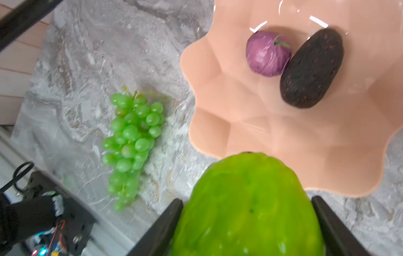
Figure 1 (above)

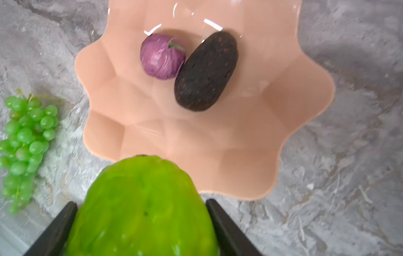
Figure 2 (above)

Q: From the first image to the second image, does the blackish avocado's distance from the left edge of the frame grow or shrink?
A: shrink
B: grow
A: A
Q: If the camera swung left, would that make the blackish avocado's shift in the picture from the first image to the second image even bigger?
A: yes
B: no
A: B
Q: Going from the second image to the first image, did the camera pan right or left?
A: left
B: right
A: A
